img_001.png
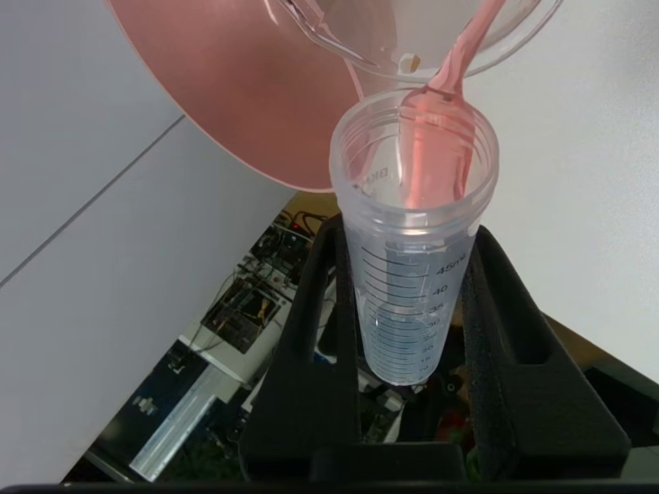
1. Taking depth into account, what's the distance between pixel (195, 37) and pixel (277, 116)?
6.1 cm.
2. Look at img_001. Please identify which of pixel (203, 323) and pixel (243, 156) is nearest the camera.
Pixel (243, 156).
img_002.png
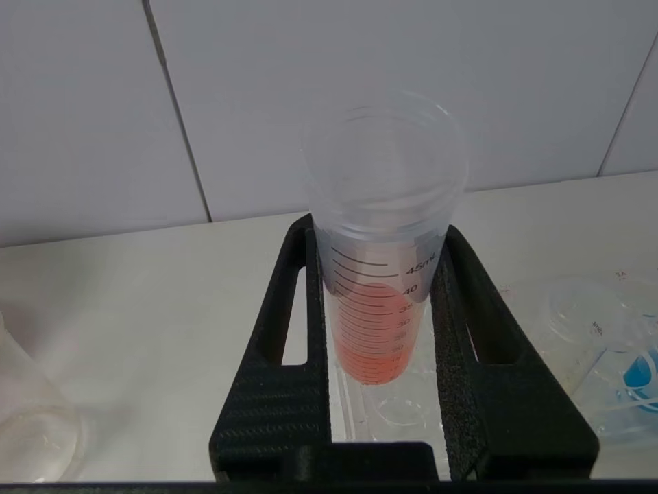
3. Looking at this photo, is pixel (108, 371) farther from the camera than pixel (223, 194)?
No.
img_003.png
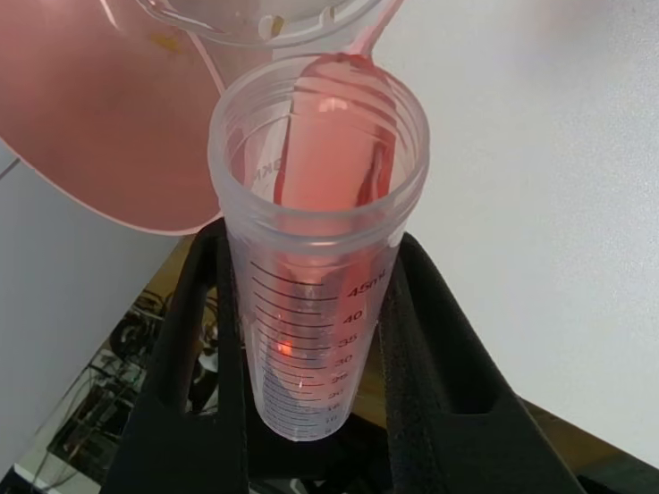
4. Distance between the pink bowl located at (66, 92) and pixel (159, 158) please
5.4 cm.
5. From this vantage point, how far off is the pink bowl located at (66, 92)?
26.2 cm.
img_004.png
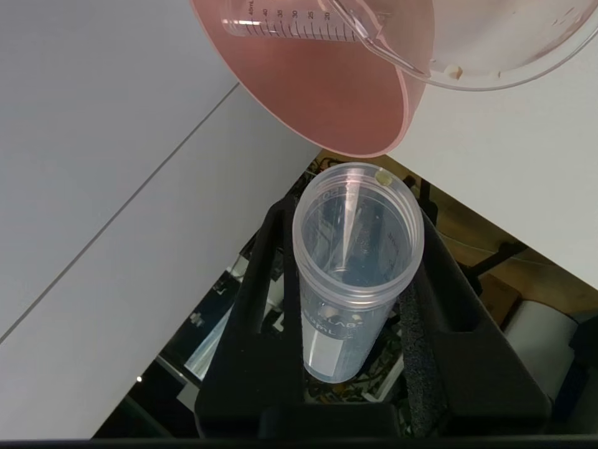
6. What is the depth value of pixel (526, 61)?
9.9 cm.
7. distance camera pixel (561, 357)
173.2 cm.
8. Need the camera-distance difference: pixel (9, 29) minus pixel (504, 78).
12.4 cm.
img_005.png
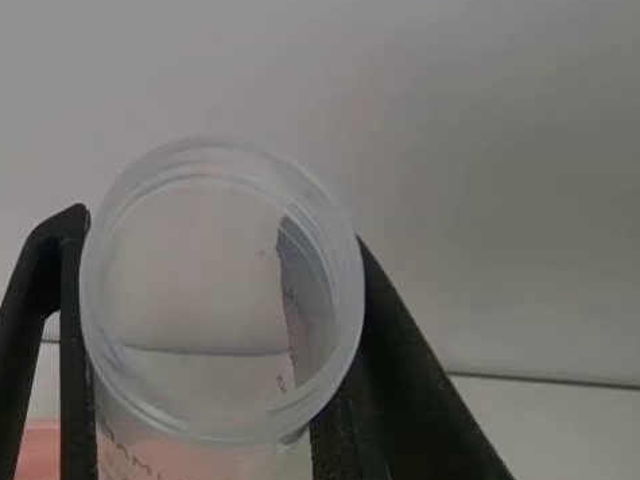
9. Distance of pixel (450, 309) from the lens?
31.4 cm.
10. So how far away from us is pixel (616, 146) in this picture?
24.7 cm.
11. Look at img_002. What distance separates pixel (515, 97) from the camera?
38.0 cm.
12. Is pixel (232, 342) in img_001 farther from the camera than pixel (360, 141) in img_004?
Yes.
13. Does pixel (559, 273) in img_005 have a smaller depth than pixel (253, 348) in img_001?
Yes.
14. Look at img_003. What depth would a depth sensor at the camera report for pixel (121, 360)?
245.4 cm.
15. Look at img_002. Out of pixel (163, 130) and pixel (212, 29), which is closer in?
Pixel (212, 29).
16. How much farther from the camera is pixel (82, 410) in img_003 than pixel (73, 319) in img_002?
202.7 cm.
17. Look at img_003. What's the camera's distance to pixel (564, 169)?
23.7 cm.
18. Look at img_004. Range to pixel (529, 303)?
186.8 cm.
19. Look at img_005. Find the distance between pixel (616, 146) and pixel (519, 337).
10.2 cm.
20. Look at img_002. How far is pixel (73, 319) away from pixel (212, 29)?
24.7 cm.
